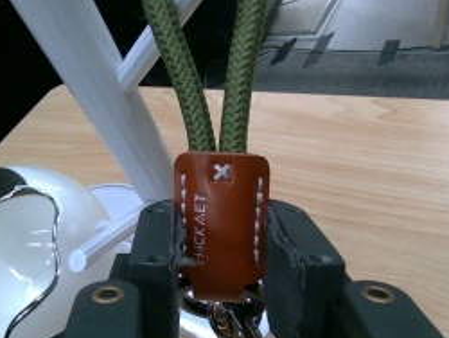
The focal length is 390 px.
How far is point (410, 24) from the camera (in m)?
1.380
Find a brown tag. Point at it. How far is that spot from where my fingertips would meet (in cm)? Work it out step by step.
Where the fingertips would meet: pixel (218, 234), depth ≈ 11.2 cm
Brown tag: pixel (221, 178), depth ≈ 8.7 cm
Forward = object depth - fingertip depth = 8.7 - 11.2 = -2.5 cm
Right of the fingertips ≈ -0.1 cm
Down from the fingertips ≈ -1.4 cm
Distance = √(forward² + right² + down²) = √((-2.5)² + (-0.1)² + (-1.4)²) = 2.9 cm
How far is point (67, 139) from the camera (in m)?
0.475
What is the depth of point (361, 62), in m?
1.350
